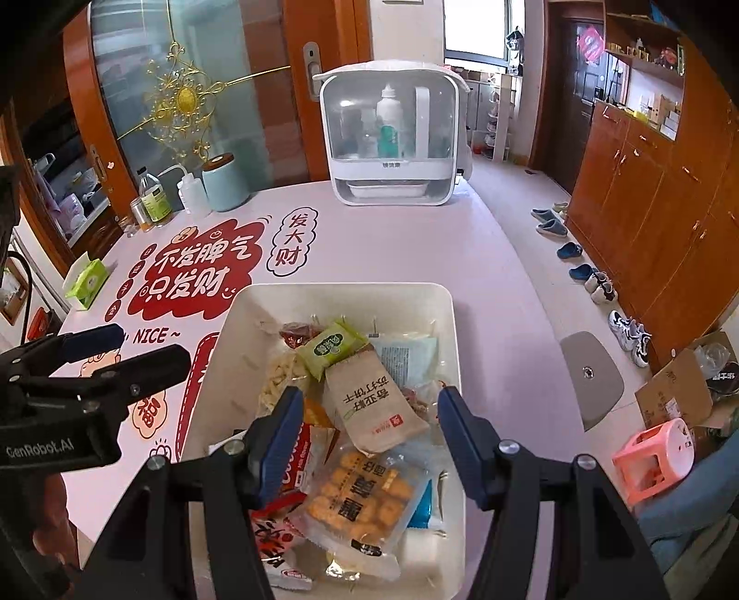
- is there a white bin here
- yep
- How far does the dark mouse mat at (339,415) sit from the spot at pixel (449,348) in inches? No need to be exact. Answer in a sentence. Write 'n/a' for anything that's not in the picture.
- n/a
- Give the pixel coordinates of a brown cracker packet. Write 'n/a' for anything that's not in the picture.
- (365,416)
